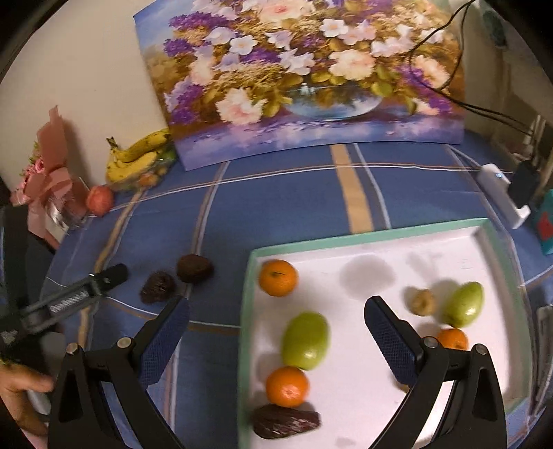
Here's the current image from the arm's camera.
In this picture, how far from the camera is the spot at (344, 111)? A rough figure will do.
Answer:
29 centimetres
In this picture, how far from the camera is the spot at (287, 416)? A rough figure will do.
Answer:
12 centimetres
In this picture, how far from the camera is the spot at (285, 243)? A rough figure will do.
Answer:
24 centimetres
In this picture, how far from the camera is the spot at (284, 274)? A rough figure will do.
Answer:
19 centimetres
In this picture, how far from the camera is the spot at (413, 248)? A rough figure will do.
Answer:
20 centimetres
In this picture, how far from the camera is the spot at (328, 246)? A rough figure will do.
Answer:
21 centimetres
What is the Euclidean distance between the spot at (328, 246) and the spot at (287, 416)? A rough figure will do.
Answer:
16 centimetres
